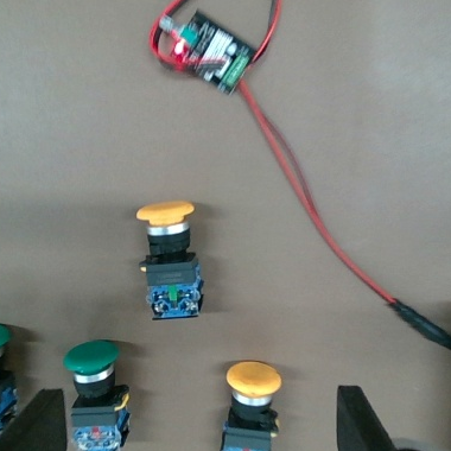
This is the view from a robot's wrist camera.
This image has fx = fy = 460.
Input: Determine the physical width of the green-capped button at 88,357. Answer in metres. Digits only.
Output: 0.037
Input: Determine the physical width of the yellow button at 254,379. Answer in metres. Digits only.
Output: 0.038
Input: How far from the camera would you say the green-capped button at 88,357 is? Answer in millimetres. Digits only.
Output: 328
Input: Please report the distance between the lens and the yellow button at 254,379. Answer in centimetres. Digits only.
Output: 32.3
